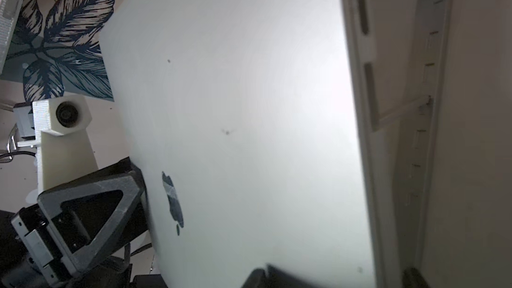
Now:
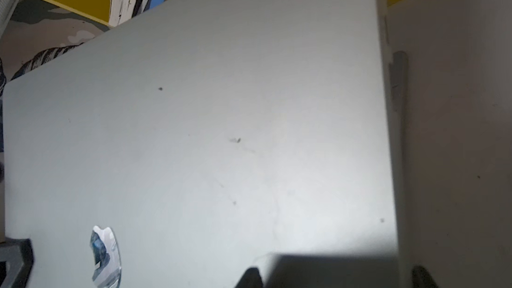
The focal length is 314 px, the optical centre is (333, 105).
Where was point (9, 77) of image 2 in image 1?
[45, 15]
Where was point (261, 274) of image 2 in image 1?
moved
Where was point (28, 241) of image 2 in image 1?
moved
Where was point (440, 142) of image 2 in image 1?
[491, 38]
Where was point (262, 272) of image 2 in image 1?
moved
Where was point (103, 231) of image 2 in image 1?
moved
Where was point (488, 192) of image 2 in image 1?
out of view
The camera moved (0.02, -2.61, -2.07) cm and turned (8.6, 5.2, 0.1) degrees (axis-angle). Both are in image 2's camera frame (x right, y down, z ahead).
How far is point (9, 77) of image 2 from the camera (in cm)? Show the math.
Same point in image 1: (45, 15)
Lens distortion: small, but non-square pixels can throw off triangulation
Depth ≈ 60.5 cm
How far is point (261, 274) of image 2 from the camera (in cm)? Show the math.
Same point in image 1: it moved, so can't triangulate
Depth ≈ 9.2 cm
